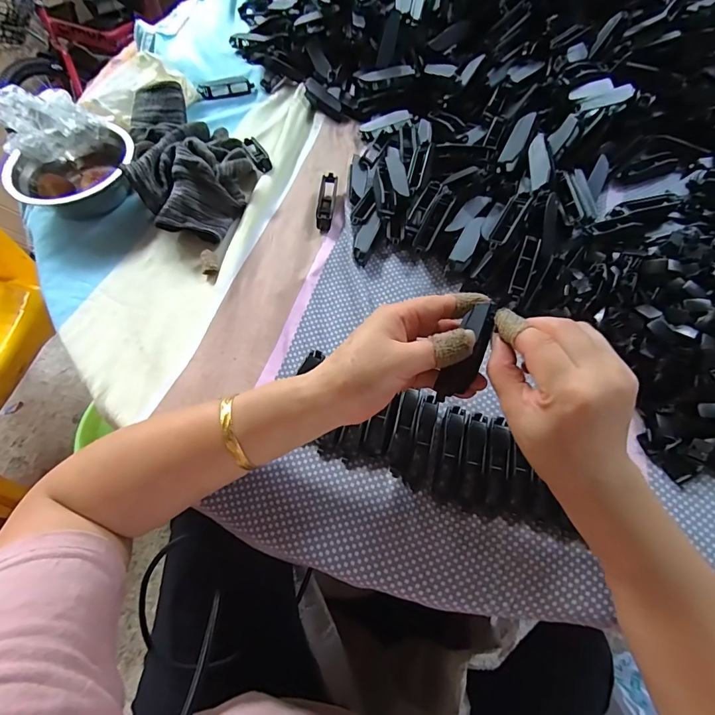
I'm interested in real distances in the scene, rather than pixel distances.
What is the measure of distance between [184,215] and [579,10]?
0.540 m

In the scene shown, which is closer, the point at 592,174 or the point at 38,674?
the point at 38,674

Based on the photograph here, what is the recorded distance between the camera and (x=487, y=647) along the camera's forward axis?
0.469 m

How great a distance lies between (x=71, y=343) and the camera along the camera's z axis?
397 mm

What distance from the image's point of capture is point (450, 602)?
0.940 ft

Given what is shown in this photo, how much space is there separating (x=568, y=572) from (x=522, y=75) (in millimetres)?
511

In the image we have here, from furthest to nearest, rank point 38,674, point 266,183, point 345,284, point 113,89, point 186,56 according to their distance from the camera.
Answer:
point 186,56
point 113,89
point 266,183
point 345,284
point 38,674

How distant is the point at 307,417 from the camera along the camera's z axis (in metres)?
0.264

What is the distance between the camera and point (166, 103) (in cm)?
52.4

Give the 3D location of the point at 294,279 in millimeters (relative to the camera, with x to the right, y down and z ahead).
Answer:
(-64, -79, 418)

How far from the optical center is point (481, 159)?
1.466 feet

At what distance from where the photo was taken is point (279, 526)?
0.312 meters

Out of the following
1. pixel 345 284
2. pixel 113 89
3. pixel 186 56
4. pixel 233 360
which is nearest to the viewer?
pixel 233 360

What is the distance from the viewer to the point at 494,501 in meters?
0.314

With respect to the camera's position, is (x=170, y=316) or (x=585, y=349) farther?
(x=170, y=316)

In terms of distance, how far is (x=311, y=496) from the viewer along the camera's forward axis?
0.322m

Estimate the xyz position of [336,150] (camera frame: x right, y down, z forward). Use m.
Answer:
(-0.027, -0.263, 0.525)

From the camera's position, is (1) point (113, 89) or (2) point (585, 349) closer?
(2) point (585, 349)

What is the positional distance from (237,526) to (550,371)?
25.0 cm

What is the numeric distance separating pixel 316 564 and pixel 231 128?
535mm

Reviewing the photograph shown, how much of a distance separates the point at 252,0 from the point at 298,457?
2.636ft

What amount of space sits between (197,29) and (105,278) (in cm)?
54.4

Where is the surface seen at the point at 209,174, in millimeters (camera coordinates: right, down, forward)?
(-158, -194, 438)
